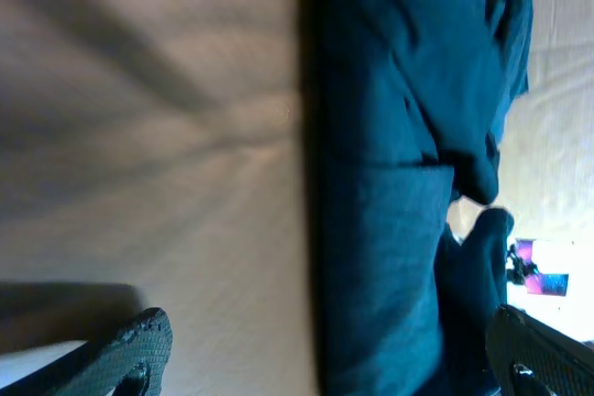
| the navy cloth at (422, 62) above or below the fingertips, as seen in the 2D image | Above. |
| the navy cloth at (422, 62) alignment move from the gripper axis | Right 4.3 centimeters and up 5.7 centimeters. |
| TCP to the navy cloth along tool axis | 10.1 centimeters. |
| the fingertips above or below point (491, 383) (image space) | Above. |
